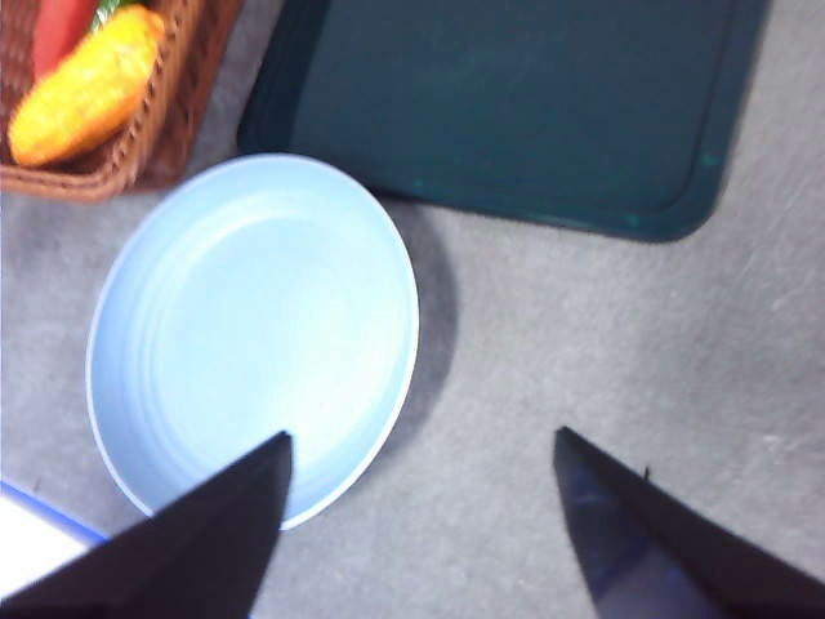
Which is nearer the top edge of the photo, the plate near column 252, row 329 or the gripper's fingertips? the plate near column 252, row 329
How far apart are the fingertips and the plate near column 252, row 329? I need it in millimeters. 224
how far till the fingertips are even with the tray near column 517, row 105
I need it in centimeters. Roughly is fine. 21
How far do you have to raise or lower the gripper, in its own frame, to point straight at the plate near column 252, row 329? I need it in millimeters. down by 57
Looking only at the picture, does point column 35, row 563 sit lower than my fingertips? yes
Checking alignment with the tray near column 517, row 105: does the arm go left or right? right
